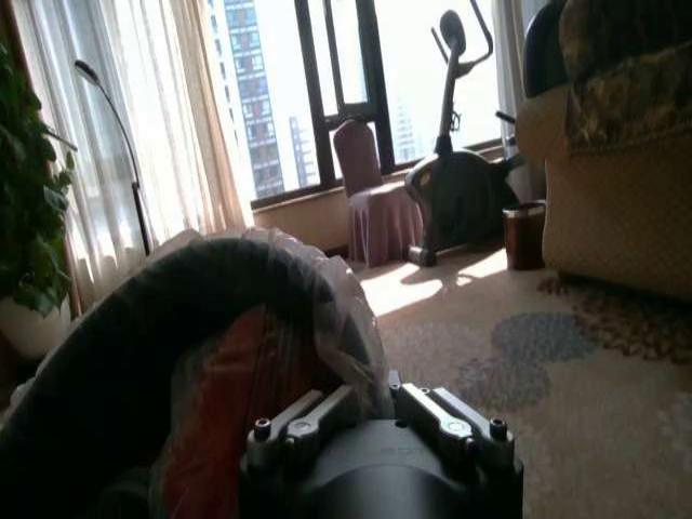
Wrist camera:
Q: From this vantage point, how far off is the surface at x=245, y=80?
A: The surface at x=245, y=80 sits 9.9 feet from the camera.
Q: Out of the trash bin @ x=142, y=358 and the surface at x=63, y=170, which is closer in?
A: Out of the trash bin @ x=142, y=358 and the surface at x=63, y=170, closest to the camera is the trash bin @ x=142, y=358.
